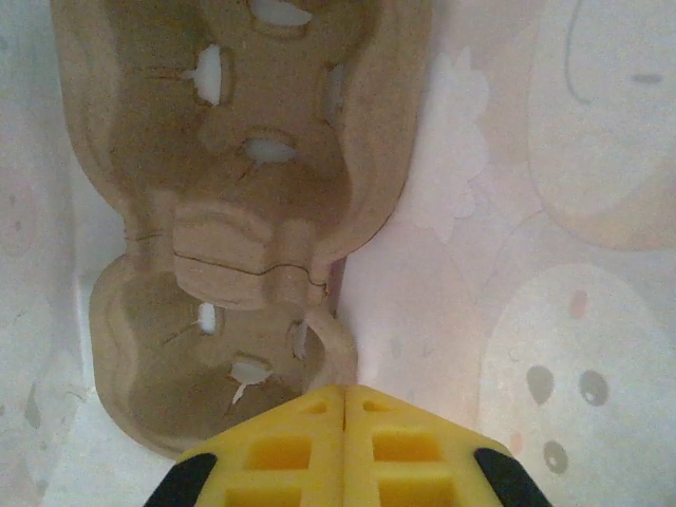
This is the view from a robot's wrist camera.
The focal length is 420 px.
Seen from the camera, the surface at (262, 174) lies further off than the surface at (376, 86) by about 0.041 m.
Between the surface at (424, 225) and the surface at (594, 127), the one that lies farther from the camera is the surface at (424, 225).
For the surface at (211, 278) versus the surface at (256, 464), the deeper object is the surface at (211, 278).
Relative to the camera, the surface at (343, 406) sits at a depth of 0.080 m.
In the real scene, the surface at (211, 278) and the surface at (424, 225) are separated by 0.074 m, point to point.
